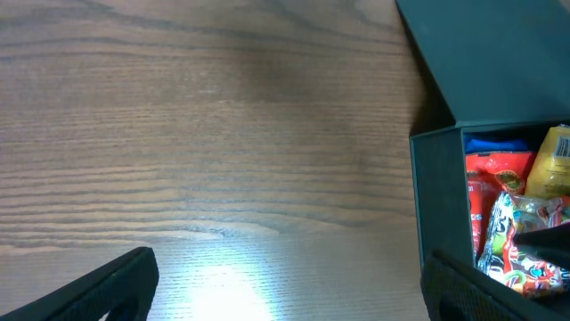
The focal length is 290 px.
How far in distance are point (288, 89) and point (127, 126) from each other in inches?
6.82

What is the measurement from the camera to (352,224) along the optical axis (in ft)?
1.053

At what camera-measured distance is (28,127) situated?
0.948 feet

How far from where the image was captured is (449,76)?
27.6cm

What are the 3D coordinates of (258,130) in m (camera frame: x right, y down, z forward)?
(-0.031, -0.033, 0.314)

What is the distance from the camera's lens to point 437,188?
0.949 ft

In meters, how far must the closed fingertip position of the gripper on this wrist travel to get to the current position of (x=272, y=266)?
0.229

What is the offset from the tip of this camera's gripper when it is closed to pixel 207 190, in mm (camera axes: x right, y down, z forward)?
(-84, -3, 210)

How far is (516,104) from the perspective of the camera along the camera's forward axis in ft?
0.856

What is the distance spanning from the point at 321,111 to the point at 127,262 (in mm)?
268

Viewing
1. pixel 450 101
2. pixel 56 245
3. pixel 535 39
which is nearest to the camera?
pixel 450 101

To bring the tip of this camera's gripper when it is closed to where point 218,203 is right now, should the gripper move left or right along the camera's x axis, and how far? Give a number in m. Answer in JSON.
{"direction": "left", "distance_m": 0.072}

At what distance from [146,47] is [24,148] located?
158 millimetres

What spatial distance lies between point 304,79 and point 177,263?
23.8 cm

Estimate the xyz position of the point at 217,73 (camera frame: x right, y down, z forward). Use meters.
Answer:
(-0.075, -0.094, 0.311)

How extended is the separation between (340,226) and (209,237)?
142mm

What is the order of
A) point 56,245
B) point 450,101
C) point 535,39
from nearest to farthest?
point 450,101
point 56,245
point 535,39

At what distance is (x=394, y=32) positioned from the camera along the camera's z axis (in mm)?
335

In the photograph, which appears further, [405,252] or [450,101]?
[405,252]

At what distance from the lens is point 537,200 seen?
0.906ft

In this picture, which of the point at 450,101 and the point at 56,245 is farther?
the point at 56,245

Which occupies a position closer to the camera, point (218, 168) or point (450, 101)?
point (450, 101)

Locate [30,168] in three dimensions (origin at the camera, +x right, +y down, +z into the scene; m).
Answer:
(-0.259, 0.008, 0.288)

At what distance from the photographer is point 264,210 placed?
311 mm

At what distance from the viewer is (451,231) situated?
0.892 ft

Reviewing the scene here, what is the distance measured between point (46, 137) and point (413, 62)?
405 mm

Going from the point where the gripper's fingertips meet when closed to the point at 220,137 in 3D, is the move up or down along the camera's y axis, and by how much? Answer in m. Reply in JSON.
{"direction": "up", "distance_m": 0.059}
